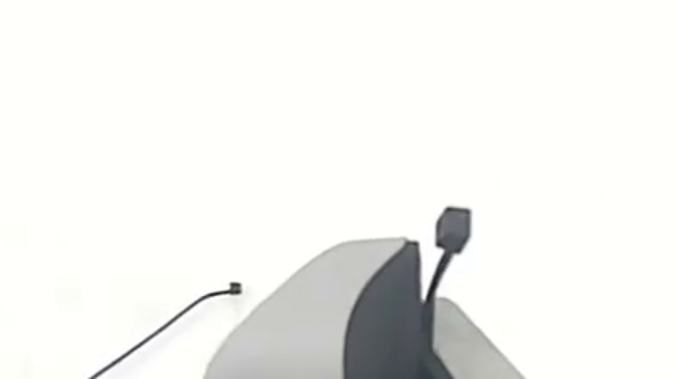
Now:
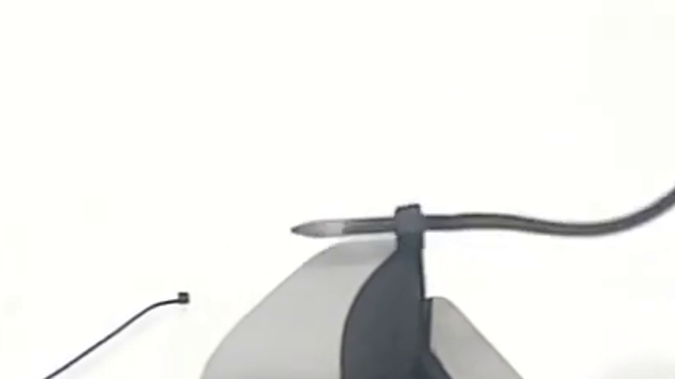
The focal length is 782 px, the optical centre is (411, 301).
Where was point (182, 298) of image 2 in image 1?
[234, 288]
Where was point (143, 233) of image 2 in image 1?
[187, 221]
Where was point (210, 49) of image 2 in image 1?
[248, 29]
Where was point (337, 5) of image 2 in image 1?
out of view
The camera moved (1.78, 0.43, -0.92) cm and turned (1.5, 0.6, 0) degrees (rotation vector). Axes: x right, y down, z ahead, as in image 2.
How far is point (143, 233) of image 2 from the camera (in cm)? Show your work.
Match in image 1: (187, 221)
Lens distortion: small
Corrected for the turn = (187, 221) rotated by (-1.5, -0.6, 0) degrees = (179, 241)
Shift in x = 179 - 143 = 36 px
Pixels from centre = 179 - 411 = -232 px
Depth = (focal length × move right - pixels from centre × move ahead) / shift = (782 × 1.78 - (-232) × (-0.92)) / 36 = (1391.96 - 213.44) / 36 = 1178.52 / 36 = 32.7 cm
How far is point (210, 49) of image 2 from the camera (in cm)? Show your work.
Match in image 1: (248, 29)
Lens distortion: small
Corrected for the turn = (248, 29) rotated by (-1.5, -0.6, 0) degrees = (241, 51)
Shift in x = 241 - 210 = 31 px
Pixels from centre = 241 - 411 = -170 px
Depth = (focal length × move right - pixels from centre × move ahead) / shift = (782 × 1.78 - (-170) × (-0.92)) / 31 = (1391.96 - 156.4) / 31 = 1235.56 / 31 = 39.9 cm
